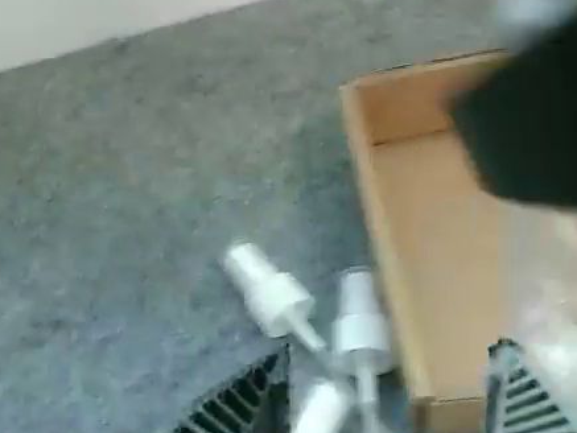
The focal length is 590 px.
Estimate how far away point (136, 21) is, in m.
0.370
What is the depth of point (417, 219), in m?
0.270
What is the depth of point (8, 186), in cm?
31.8
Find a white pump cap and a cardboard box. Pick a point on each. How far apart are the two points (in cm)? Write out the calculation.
White pump cap: pixel (276, 300), depth ≈ 24.0 cm
Cardboard box: pixel (435, 227), depth ≈ 26.6 cm
Gap in the image plane ≈ 7.6 cm
Depth gap = 26.6 - 24.0 = 2.6 cm
Total distance = sqrt(gap in the image plane^2 + depth gap^2) = sqrt(7.6^2 + 2.6^2) = 8.0 cm
